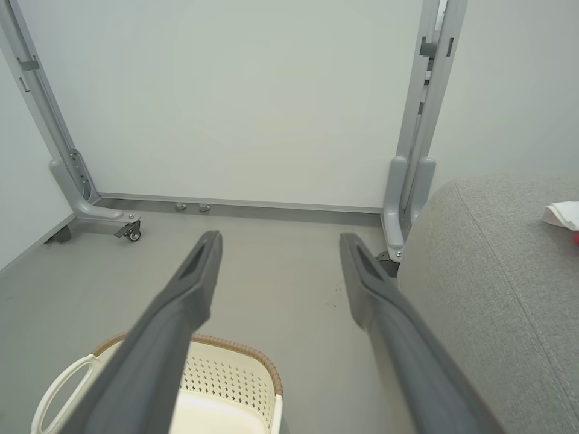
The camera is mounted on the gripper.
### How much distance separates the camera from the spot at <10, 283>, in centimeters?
The camera is 74.1 cm from the spot at <10, 283>.

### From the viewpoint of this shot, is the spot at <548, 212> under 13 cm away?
no

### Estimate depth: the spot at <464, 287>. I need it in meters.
It's about 0.338 m away.

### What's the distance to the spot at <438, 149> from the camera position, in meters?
About 0.737 m from the camera.

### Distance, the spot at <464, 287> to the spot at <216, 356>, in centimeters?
About 35.1 cm apart.

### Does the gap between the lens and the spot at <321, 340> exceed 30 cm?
yes

